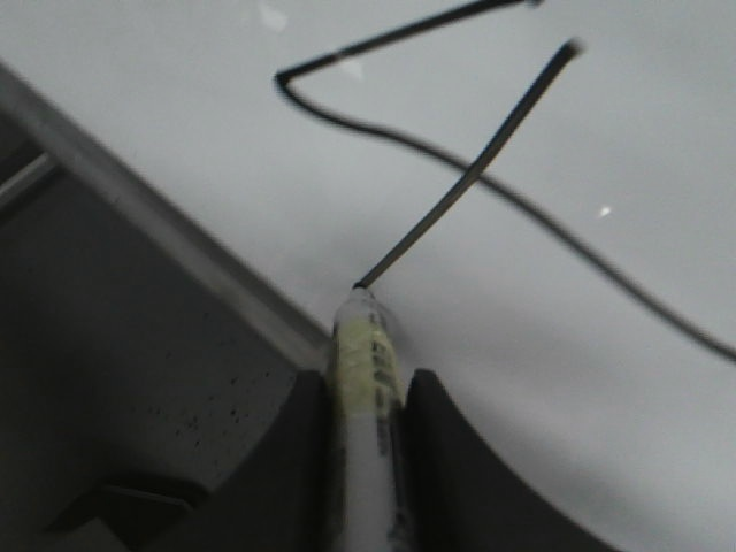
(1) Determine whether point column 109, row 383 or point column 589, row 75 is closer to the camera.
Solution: point column 589, row 75
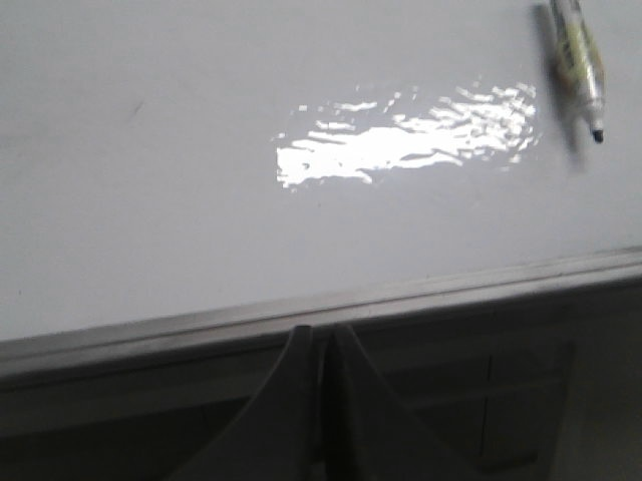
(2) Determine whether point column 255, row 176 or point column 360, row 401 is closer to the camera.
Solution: point column 360, row 401
